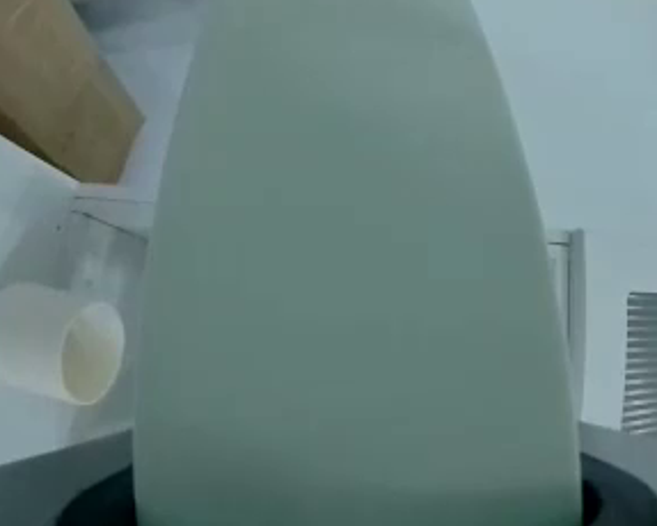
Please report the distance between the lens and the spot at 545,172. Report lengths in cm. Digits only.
54.2
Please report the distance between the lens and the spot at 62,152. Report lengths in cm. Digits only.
35.0
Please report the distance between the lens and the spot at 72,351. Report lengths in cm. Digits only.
24.5
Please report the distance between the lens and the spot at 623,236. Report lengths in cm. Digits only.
27.8
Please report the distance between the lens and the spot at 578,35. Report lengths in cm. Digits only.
60.3
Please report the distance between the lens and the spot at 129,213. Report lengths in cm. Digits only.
31.2
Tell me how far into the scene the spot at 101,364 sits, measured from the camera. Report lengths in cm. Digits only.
25.4
